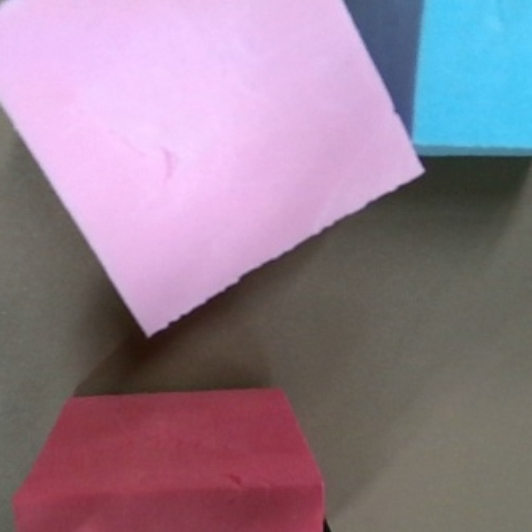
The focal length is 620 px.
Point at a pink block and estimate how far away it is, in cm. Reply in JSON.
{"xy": [188, 114], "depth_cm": 10.7}
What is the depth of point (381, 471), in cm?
19.1
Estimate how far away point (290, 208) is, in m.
0.112
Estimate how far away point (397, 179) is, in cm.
11.2
